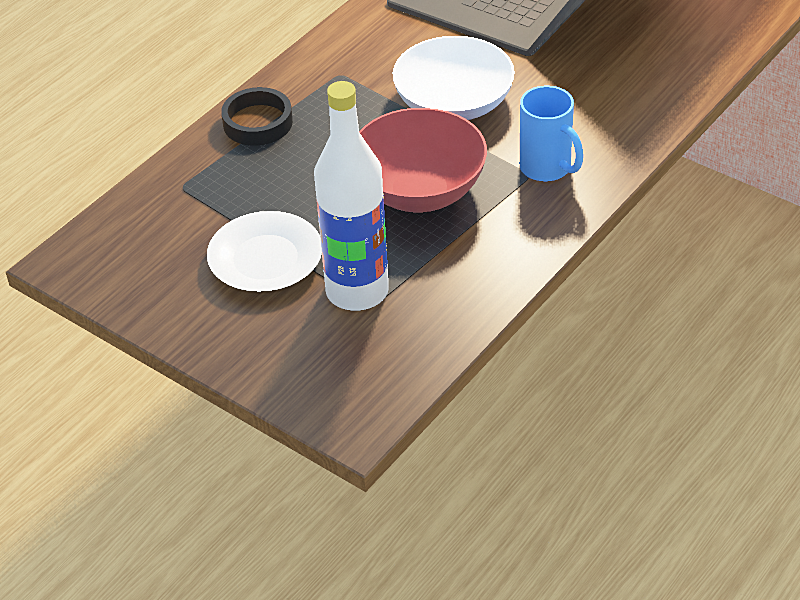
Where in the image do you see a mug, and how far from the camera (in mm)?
(548, 134), 2067 mm

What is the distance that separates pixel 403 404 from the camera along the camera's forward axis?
1870 millimetres

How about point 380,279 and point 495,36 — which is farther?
point 495,36

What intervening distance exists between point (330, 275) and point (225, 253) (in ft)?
0.529

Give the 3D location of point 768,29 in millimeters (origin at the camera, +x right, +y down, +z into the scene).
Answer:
(515, -378, 2330)

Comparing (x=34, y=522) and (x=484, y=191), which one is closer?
(x=484, y=191)

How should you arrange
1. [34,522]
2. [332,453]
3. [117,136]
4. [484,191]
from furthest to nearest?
[117,136] > [34,522] > [484,191] > [332,453]

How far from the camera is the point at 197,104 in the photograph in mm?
3270

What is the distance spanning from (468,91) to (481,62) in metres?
0.047

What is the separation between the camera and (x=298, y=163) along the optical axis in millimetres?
2164

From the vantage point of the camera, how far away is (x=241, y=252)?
2.045 metres

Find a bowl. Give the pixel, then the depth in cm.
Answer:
[425,157], 214.8 cm

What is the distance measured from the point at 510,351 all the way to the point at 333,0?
1.064m

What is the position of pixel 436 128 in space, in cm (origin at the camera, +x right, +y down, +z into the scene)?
(4.7, -22.0, 214.1)

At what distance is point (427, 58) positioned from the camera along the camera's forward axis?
226.7 centimetres

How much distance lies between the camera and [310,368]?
1.914 metres

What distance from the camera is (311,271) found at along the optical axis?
6.646ft

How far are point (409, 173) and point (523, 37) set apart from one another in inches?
12.46

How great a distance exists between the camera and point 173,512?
101.14 inches
